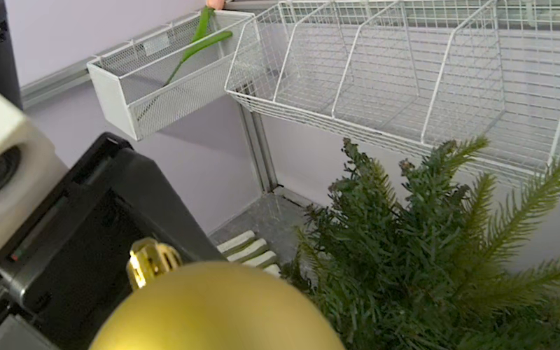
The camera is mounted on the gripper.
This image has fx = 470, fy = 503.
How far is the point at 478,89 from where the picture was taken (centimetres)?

approx. 56.6 cm

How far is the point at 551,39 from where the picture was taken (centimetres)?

approx. 48.0 cm

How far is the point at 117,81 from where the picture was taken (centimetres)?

approx. 66.7 cm

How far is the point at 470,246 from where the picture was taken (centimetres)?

approx. 31.8 cm

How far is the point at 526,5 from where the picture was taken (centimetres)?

approx. 46.7 cm

